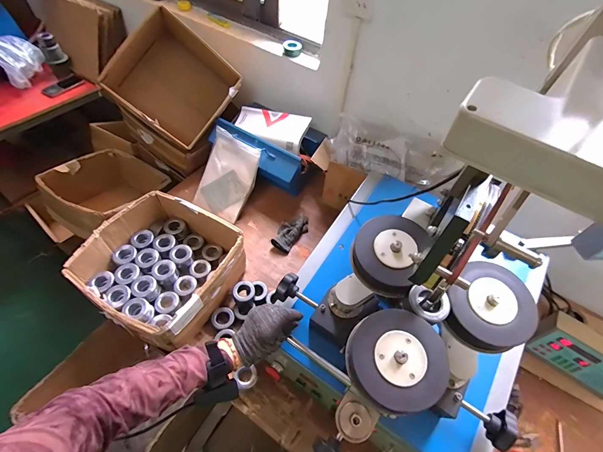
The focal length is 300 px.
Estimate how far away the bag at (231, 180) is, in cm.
104.5
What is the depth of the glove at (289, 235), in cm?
103.3
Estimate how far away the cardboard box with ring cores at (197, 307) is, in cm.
82.8
